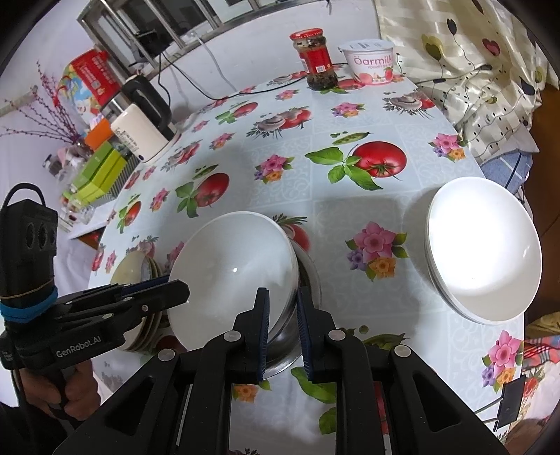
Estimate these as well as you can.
Compared to the steel bowl seen at (x=308, y=280), how much farther from the lens is the white bowl seen at (x=230, y=270)? -> Roughly 0.034 m.
Is the point at (x=204, y=225) or the point at (x=247, y=63) the nearer one? -> the point at (x=204, y=225)
Need depth of the point at (x=384, y=367) from the camera. -> 0.060 m or so.
Depth check: which is nearer the camera, the point at (x=447, y=351) or the point at (x=306, y=337)? -> Looks like the point at (x=306, y=337).
At what distance from the camera does the point at (x=151, y=260) appear? -> Around 0.257 m.
is the camera less than 0.38 m away from the point at (x=236, y=220)
Return a boolean. -> True
